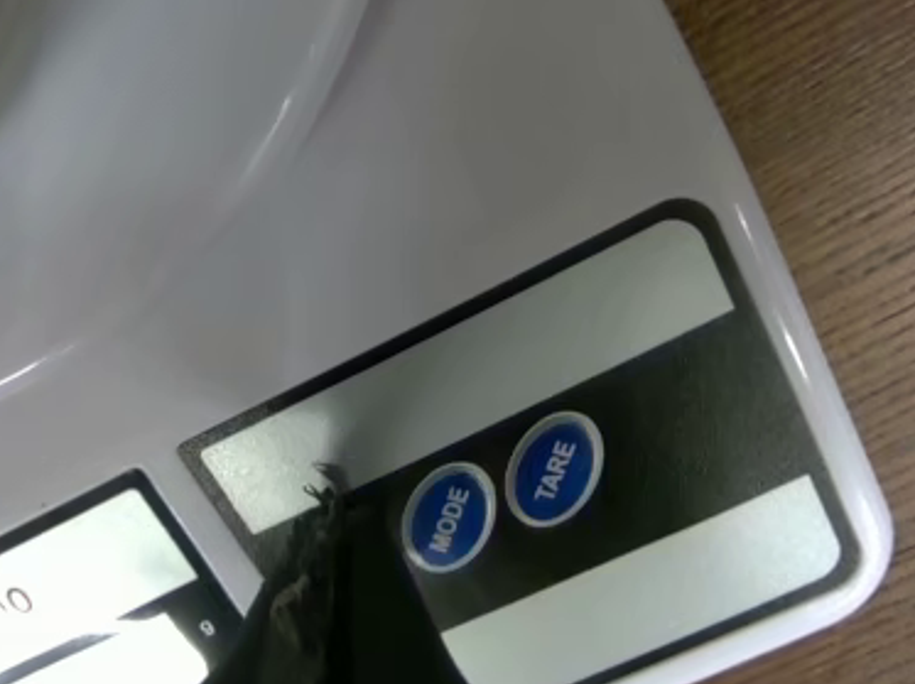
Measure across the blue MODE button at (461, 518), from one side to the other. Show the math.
Physical size ≈ 1.1 cm
Opposite edges: (403, 518), (494, 518)
Apparent size = 494 - 403 = 91 px
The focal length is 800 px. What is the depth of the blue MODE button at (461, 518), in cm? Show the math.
Distance = focal length · physical size / apparent size = 800 · 1.1 / 91 = 9.7 cm
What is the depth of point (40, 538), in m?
0.101
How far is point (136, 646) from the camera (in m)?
0.105
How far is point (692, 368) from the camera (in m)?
0.093
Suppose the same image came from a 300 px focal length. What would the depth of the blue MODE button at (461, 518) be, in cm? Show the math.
Distance = focal length · physical size / apparent size = 300 · 1.1 / 91 = 3.6 cm
